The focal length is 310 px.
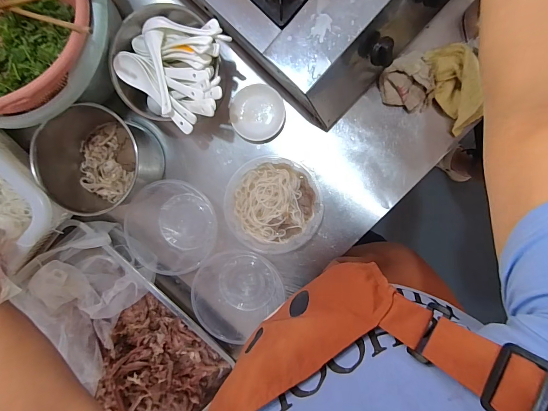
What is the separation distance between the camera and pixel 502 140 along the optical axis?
0.884 feet

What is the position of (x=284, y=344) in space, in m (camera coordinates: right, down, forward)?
(0.011, 0.135, 0.300)

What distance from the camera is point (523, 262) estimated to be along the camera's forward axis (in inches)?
8.12

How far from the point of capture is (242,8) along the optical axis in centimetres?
43.9

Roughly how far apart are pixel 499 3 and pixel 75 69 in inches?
19.78

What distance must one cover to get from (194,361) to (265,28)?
1.962 feet

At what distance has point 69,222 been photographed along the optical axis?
569 mm

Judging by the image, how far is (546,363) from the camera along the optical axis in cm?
15.5

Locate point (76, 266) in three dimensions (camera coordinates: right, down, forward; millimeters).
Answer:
(-367, 113, 576)

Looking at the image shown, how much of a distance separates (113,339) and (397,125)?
65.8 cm

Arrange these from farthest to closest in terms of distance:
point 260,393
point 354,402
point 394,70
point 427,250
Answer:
point 427,250
point 394,70
point 260,393
point 354,402

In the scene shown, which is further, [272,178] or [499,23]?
[272,178]

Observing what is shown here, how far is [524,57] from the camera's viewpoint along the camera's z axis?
0.844 feet

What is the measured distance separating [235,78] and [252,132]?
104 millimetres

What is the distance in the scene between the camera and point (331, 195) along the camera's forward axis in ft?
1.855

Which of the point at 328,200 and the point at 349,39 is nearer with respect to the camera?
the point at 349,39

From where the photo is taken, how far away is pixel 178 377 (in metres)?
0.602

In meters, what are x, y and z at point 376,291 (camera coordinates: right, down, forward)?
(0.093, 0.078, 0.282)

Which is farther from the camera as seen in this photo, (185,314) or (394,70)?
(185,314)

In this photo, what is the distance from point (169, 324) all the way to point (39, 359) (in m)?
0.266

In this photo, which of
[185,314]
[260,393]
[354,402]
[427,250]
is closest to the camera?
[354,402]

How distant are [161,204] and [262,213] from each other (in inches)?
8.05

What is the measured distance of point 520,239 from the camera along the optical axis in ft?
0.701
